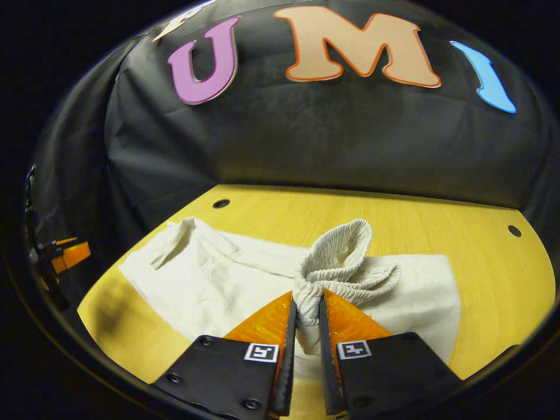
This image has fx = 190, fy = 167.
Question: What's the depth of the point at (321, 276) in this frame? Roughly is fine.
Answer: 15cm

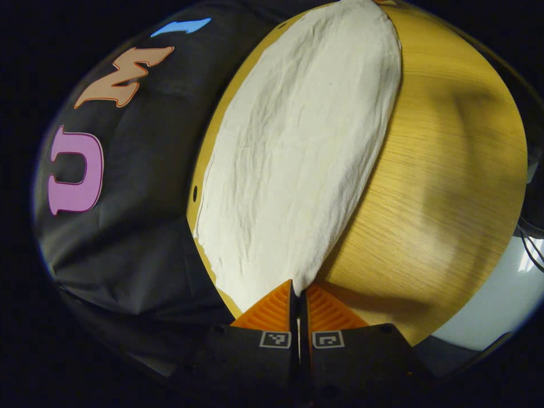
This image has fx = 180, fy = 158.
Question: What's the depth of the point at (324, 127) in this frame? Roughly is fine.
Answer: 13cm

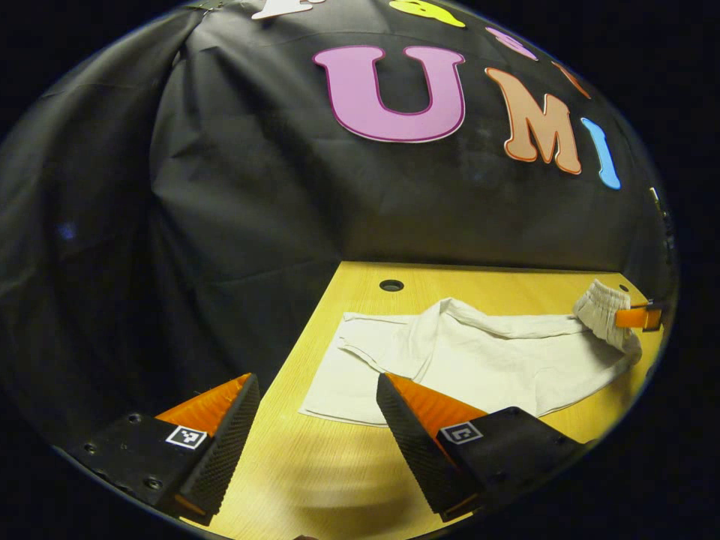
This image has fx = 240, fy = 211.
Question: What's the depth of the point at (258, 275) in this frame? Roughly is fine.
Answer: 57cm

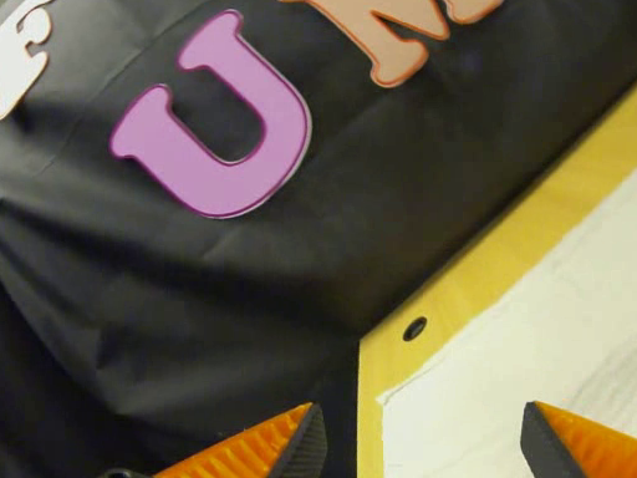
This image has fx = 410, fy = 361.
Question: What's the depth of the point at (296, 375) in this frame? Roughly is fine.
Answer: 73cm

